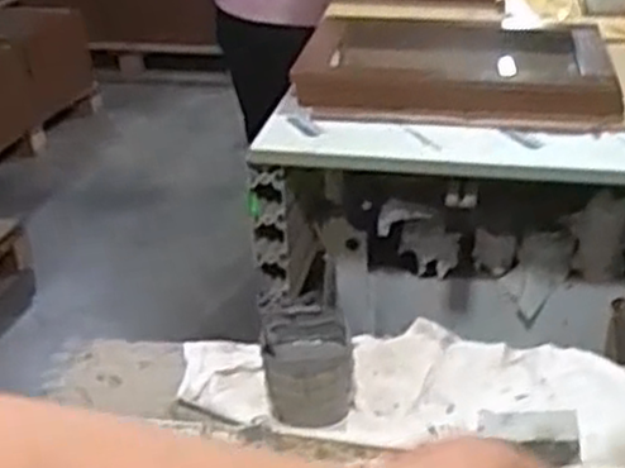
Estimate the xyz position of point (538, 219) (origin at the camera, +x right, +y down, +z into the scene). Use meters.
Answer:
(0.390, -0.026, 1.613)

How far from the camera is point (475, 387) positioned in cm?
71.3

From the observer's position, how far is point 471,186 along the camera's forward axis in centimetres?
130.3

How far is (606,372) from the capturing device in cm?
70.9

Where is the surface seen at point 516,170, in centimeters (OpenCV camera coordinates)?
(27.4, -8.5, 125.7)

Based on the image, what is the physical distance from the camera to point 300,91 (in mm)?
1439

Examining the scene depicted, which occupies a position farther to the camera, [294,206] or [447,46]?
[447,46]

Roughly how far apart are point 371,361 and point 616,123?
0.747 m

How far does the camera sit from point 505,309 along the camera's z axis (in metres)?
1.668

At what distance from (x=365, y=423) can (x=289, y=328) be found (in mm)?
89

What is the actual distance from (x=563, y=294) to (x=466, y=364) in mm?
959

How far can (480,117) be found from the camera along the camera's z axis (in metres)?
1.378

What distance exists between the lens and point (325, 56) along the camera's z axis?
1.693 m

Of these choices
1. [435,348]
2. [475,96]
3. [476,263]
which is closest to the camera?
[435,348]

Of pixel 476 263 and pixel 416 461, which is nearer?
pixel 416 461

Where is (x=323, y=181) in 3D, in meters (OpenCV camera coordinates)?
(0.020, -0.084, 1.557)

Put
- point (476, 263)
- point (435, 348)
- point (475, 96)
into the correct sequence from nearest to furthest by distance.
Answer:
1. point (435, 348)
2. point (475, 96)
3. point (476, 263)

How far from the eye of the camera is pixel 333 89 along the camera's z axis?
142.0cm

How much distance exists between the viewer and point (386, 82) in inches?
55.11

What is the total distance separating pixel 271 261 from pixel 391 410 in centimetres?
73.5

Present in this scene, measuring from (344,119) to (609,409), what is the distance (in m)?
0.810

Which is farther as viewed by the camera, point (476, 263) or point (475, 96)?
point (476, 263)

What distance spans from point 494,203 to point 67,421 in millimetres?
1329
